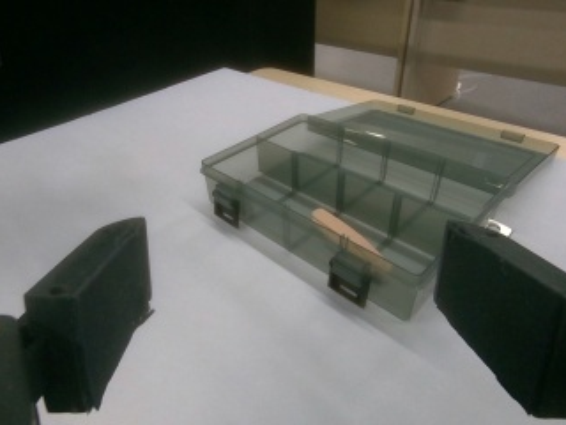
- Where along the depth axis is the box at (379, 199), counting from the camera (centimetres)? Answer in JSON.
- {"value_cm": 28.3}
- Can you measure the latch at (347, 285) to the box at (379, 199) (centimetres)? Answer in JSON.
- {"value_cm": 7.5}
- Work out how far pixel (18, 264) is from the camera's viewpoint. I need it in centimetres. Answer in JSON.
- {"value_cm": 28.2}
- Depth to the latch at (347, 285), please. I need it in centimetres. Answer in JSON.
- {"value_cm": 24.0}
- Answer this for the image: pixel (374, 174) closer to the camera than pixel (290, 98)? Answer in JSON.
- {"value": true}
